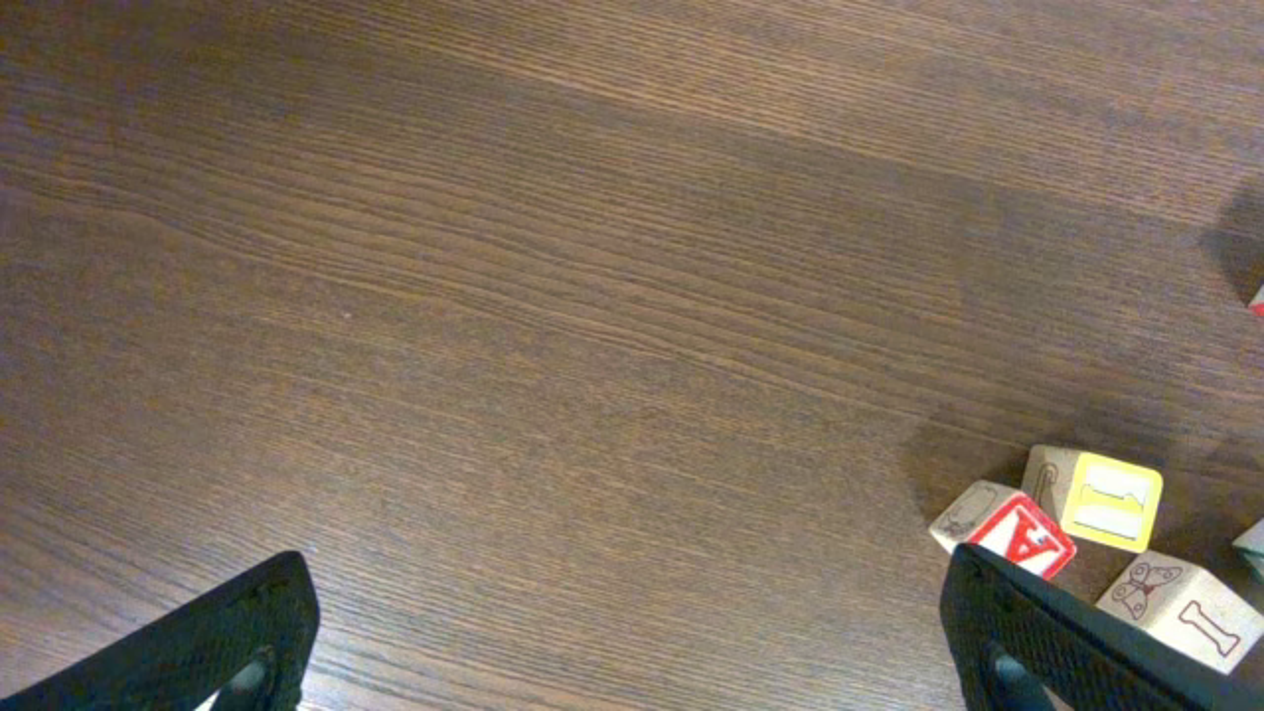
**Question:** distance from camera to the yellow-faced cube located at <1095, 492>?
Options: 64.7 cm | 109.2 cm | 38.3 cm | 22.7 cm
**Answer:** 22.7 cm

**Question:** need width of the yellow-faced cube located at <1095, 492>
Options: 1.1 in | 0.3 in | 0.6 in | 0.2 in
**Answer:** 1.1 in

